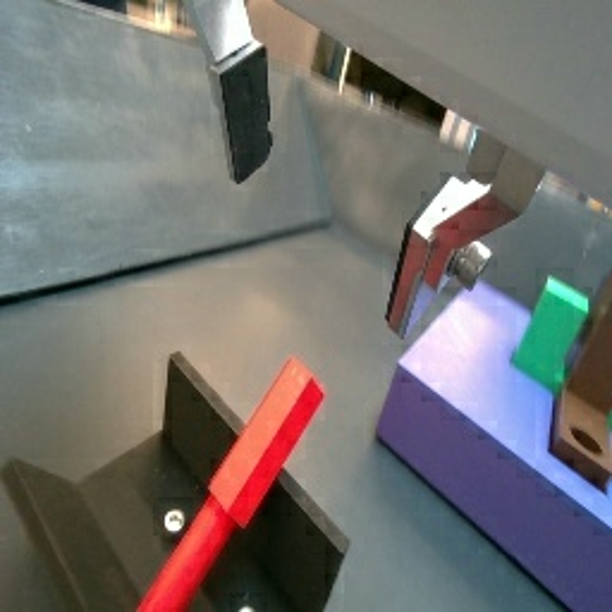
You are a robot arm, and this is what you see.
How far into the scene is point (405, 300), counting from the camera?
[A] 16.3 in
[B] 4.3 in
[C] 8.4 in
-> B
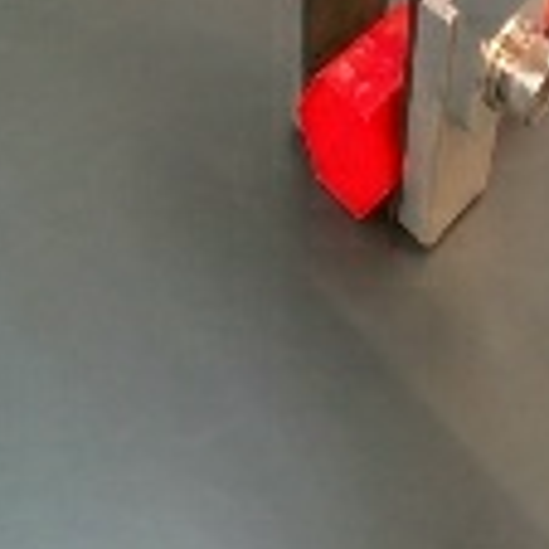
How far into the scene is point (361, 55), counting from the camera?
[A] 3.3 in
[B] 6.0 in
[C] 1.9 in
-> B
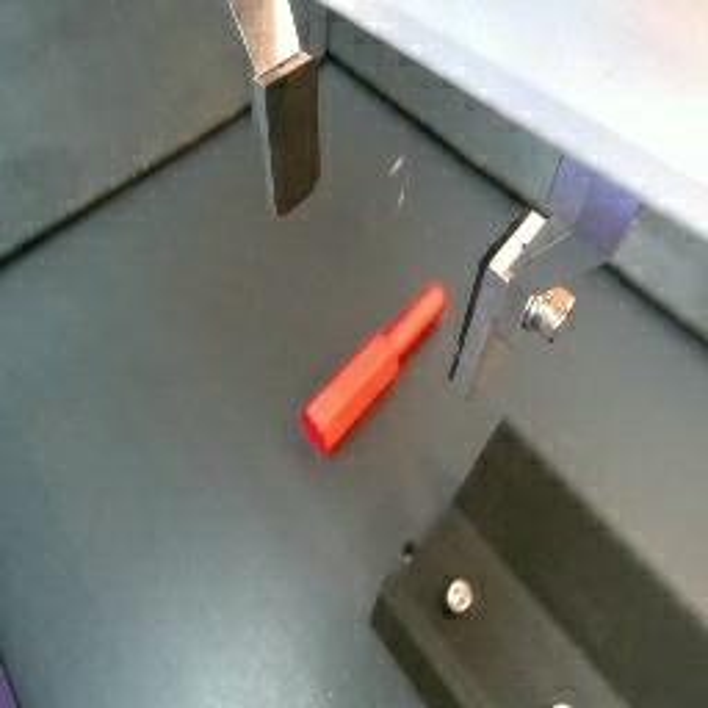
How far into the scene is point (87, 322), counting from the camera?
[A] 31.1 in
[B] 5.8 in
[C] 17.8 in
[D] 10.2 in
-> D
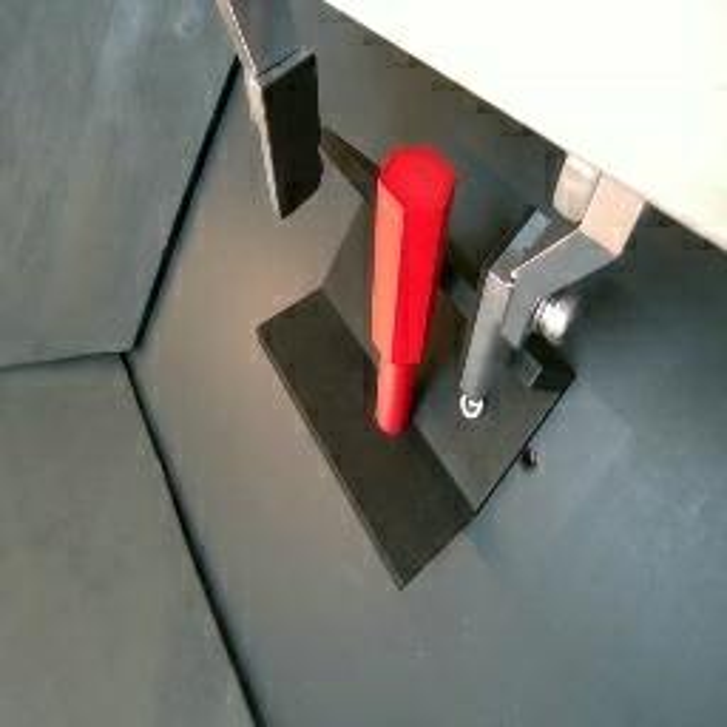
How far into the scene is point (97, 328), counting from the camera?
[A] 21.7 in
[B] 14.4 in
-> B
